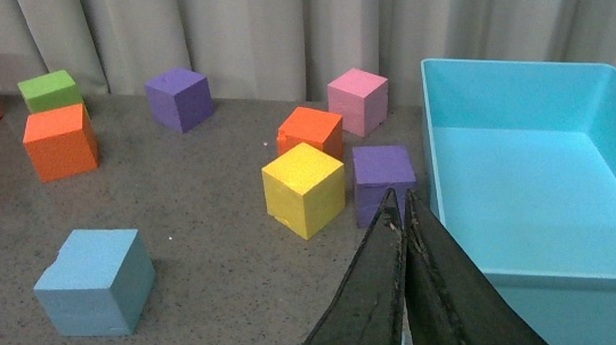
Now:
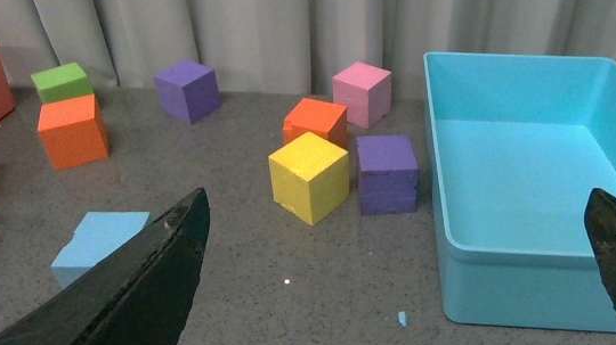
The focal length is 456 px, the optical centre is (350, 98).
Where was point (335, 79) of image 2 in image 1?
[331, 86]
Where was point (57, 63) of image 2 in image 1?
[45, 70]
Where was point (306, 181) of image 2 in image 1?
[300, 195]
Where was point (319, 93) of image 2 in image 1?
[315, 100]
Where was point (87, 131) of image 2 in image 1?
[75, 142]
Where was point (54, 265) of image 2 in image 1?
[36, 288]
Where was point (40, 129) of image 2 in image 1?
[26, 140]
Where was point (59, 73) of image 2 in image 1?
[47, 81]
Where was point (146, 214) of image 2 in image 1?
[134, 232]
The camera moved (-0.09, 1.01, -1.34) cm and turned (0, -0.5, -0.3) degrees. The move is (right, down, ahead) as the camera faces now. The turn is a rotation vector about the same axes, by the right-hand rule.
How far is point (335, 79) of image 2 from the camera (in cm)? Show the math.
Match in image 1: (331, 86)
Lens distortion: small
Corrected for the turn = (331, 86) rotated by (0, 0.5, 0.3) degrees = (335, 86)
Disparity in y = 86 − 79 = 7 px, too small to triangulate
Estimated depth ≈ 62.0 cm
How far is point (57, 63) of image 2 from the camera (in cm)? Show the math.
Match in image 1: (45, 70)
Lens distortion: small
Corrected for the turn = (45, 70) rotated by (0, 0.5, 0.3) degrees = (51, 69)
Disparity in x = 51 − 57 = -6 px, too small to triangulate
Estimated depth ≈ 71.7 cm
